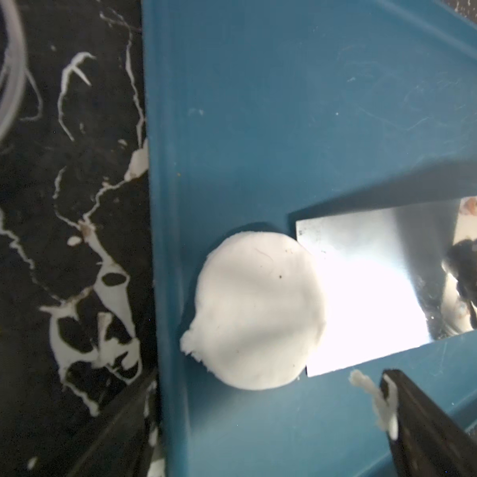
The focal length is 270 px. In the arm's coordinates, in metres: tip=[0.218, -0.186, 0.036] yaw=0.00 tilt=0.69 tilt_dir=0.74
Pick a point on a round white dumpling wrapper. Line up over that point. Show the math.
Round white dumpling wrapper: at (257, 326)
Spot straight below the gripper: (257, 367)
Gap right in the image ≈ 0.000 m
Gap up in the image ≈ 0.016 m
Image right, in the arm's axes = (cos(yaw), sin(yaw)) = (cos(0.00), sin(0.00)) = (1.000, 0.000)
Image up, in the arm's axes = (-sin(yaw), cos(yaw)) = (0.000, 1.000)
Move = gap right * image right + gap up * image up = 0.000 * (1.000, 0.000) + 0.016 * (0.000, 1.000) = (0.000, 0.016) m
New position = tip + move = (0.218, -0.186) + (0.000, 0.016) = (0.218, -0.170) m
Length of the move = sqrt(0.000^2 + 0.016^2) = 0.016 m
Already lined up (within 0.02 m)? 0.016 < 0.02, so yes
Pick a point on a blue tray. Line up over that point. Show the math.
Blue tray: at (318, 106)
Spot straight below the gripper: (257, 367)
Gap right in the image ≈ 0.037 m
Gap up in the image ≈ 0.106 m
Image right, in the arm's axes = (cos(yaw), sin(yaw)) = (cos(0.00), sin(0.00)) = (1.000, 0.000)
Image up, in the arm's axes = (-sin(yaw), cos(yaw)) = (0.000, 1.000)
Move = gap right * image right + gap up * image up = 0.037 * (1.000, 0.000) + 0.106 * (0.000, 1.000) = (0.037, 0.106) m
New position = tip + move = (0.218, -0.186) + (0.037, 0.106) = (0.255, -0.080) m
Length of the move = sqrt(0.037^2 + 0.106^2) = 0.112 m
Already lined up (within 0.02 m)? 0.112 >= 0.02, so no
